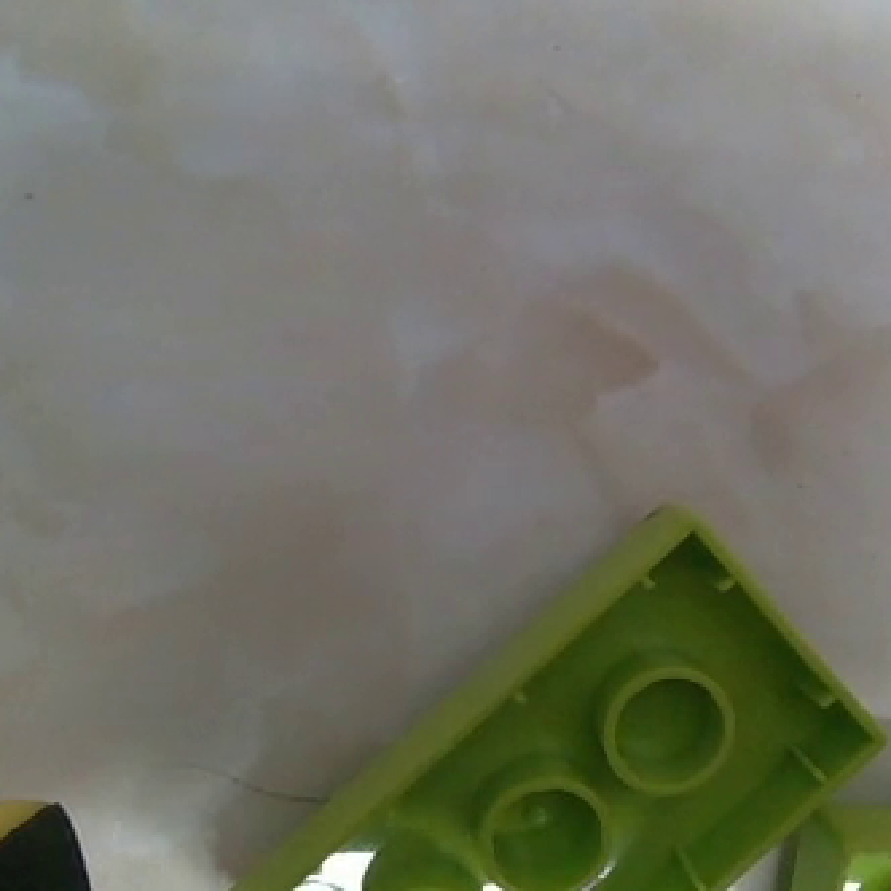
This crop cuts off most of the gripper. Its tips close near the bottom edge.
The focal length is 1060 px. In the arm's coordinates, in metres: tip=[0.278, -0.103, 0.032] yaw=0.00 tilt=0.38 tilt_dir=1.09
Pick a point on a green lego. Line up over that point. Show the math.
Green lego: pixel (656, 728)
Going straight down, the gripper lands at: (532, 803)
Error right in the image ≈ 0.013 m
Error up in the image ≈ 0.006 m
Image right, in the arm's axes = (cos(yaw), sin(yaw)) = (cos(0.00), sin(0.00)) = (1.000, 0.000)
Image up, in the arm's axes = (-sin(yaw), cos(yaw)) = (0.000, 1.000)
Move = error right · image right + error up · image up = 0.013 · (1.000, 0.000) + 0.006 · (0.000, 1.000) = (0.013, 0.006) m
New position = tip + move = (0.278, -0.103) + (0.013, 0.006) = (0.291, -0.097) m
Distance to move = √(0.013² + 0.006²) = 0.014 m
Already lined up (within 0.02 m)? 0.014 < 0.02, so yes
